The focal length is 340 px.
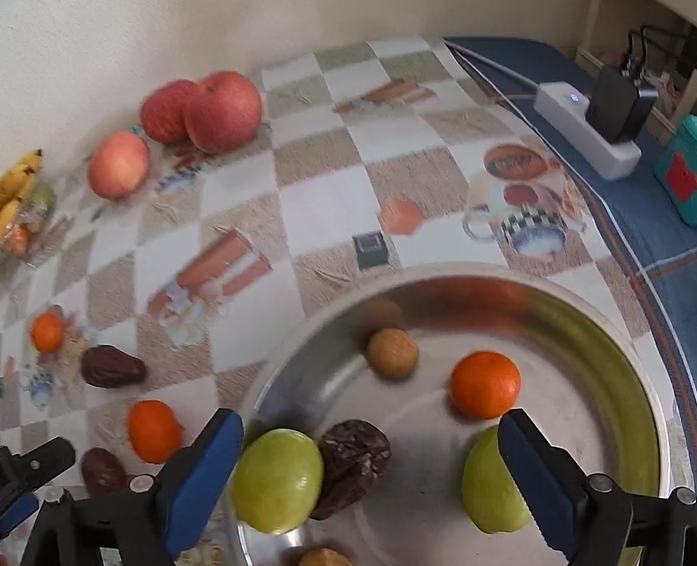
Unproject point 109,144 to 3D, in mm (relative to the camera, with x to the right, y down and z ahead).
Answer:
(-241, -146, 263)

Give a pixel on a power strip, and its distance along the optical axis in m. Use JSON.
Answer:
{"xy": [587, 128], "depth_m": 0.227}

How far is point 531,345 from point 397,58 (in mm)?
341

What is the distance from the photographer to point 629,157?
20.9cm

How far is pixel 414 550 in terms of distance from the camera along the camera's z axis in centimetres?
13.6

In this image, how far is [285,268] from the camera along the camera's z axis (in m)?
0.222

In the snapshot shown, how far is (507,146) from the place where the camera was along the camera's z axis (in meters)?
0.239

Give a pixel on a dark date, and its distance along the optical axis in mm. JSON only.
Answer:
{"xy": [356, 457], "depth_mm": 137}

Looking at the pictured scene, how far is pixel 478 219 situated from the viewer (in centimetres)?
21.8

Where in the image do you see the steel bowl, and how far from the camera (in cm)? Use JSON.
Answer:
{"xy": [643, 382], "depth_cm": 12.6}

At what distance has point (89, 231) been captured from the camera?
28.7cm

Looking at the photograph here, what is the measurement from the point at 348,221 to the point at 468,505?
0.186 metres

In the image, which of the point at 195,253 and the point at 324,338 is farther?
the point at 195,253

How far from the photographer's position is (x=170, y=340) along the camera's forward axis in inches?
8.45

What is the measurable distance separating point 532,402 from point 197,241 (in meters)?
0.253

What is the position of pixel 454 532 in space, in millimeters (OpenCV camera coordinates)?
(55, 129, 138)

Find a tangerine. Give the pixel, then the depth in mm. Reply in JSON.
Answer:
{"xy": [486, 384], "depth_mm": 147}

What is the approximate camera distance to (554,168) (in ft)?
0.734

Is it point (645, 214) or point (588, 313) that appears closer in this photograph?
point (588, 313)

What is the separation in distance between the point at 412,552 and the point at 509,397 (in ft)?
0.321

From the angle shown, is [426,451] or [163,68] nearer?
[426,451]
